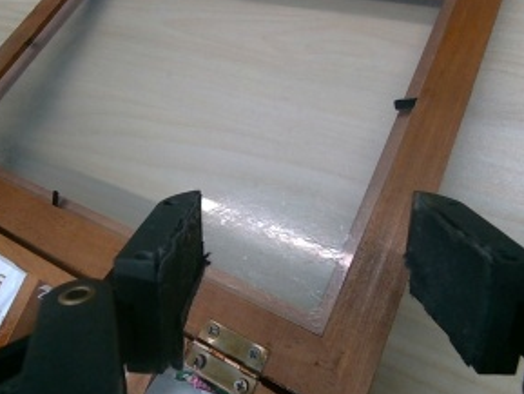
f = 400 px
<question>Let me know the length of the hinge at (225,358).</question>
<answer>The longest measurement of the hinge at (225,358) is around 24 mm.</answer>
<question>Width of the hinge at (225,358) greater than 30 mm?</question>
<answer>No.</answer>
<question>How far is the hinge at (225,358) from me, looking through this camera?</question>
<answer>Along the camera's viewing axis, the hinge at (225,358) is 122 mm out.</answer>
